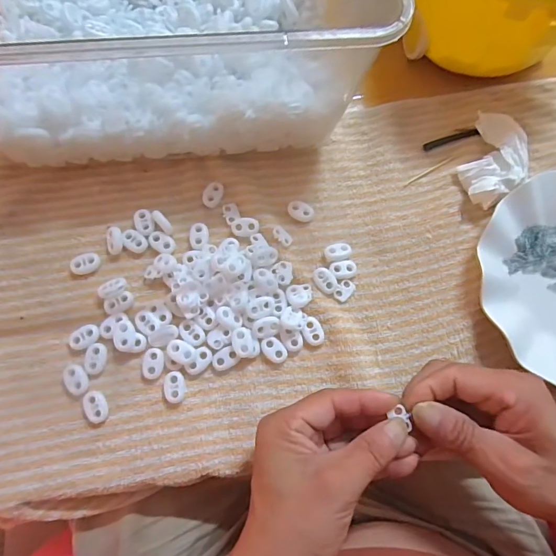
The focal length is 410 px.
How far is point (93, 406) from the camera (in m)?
0.29
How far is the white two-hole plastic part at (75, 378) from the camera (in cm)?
29.7
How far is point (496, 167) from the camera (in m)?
0.34
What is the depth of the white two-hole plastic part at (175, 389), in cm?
29.9
